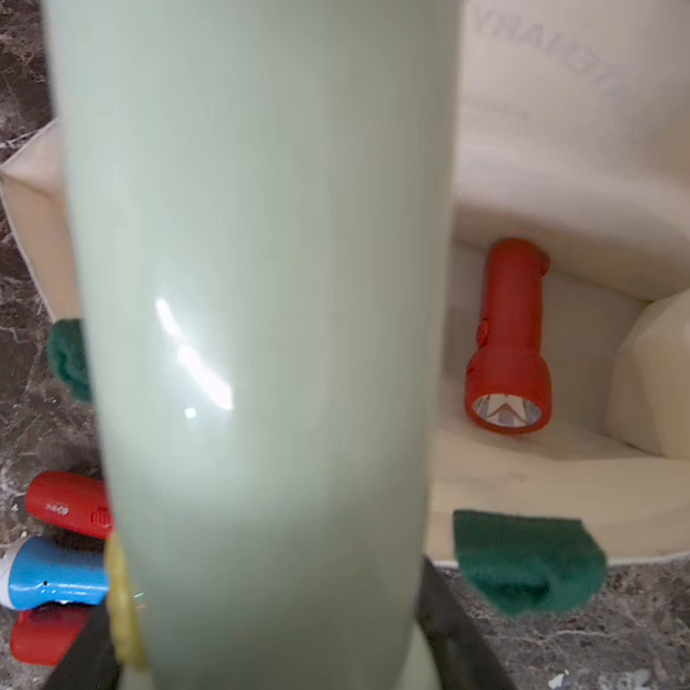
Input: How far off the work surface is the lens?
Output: approximately 38.3 cm
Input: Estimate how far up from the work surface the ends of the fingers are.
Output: approximately 28.4 cm
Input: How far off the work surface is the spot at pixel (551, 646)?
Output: approximately 0.0 cm
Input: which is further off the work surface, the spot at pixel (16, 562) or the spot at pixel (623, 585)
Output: the spot at pixel (16, 562)
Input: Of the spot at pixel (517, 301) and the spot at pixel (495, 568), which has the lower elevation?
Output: the spot at pixel (517, 301)
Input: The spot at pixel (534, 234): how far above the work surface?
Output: approximately 3.0 cm
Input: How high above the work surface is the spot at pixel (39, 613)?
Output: approximately 2.6 cm
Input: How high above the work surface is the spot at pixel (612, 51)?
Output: approximately 16.3 cm
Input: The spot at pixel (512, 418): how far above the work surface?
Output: approximately 6.2 cm
